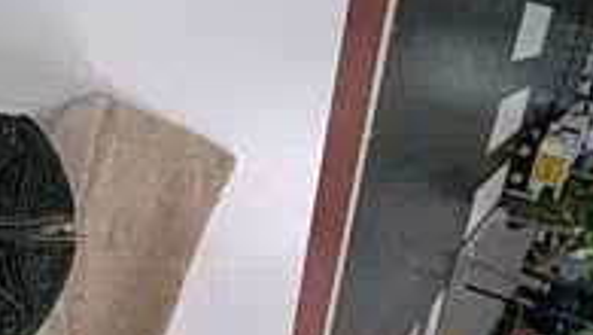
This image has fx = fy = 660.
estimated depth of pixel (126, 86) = 0.386 m
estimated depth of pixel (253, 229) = 0.569 m
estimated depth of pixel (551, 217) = 8.733 m
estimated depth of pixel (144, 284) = 0.412 m
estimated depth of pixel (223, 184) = 0.466 m
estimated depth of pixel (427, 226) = 5.175 m
